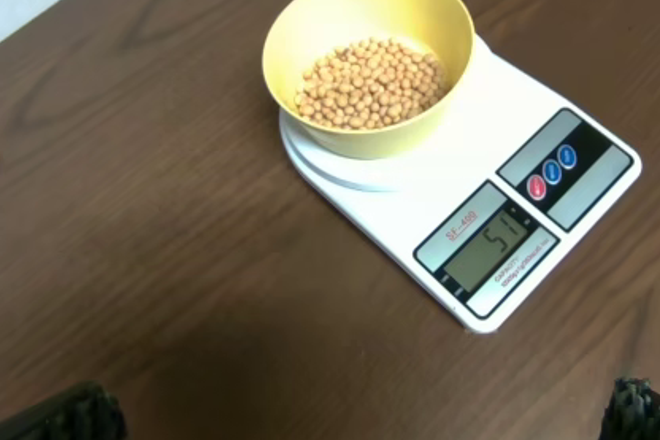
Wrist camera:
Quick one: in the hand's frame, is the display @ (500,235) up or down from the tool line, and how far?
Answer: 59mm down
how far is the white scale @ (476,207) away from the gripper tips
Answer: 224mm
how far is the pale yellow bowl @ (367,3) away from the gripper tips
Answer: 289mm
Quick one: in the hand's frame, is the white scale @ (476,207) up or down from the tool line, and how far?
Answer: 47mm down
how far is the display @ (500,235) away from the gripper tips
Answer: 219mm
